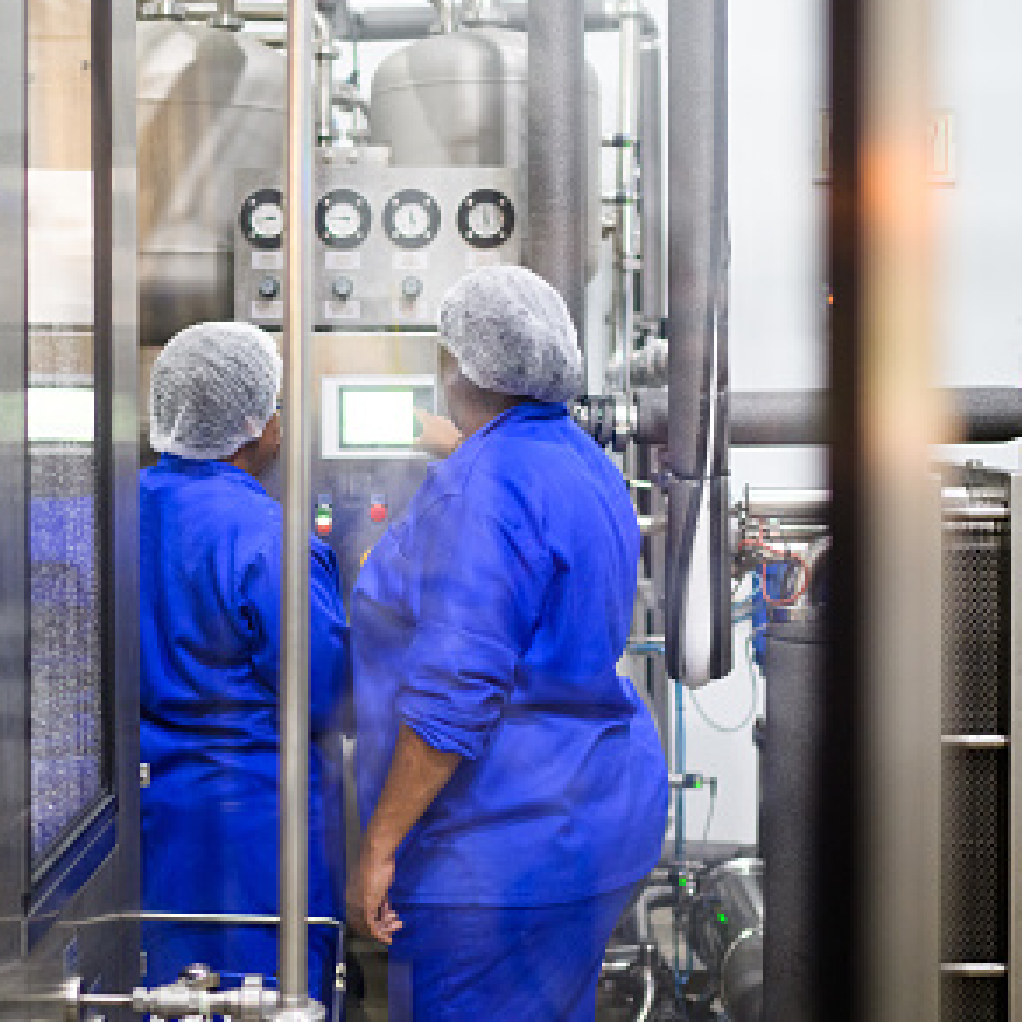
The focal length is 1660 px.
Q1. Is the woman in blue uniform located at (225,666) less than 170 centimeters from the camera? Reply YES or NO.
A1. NO

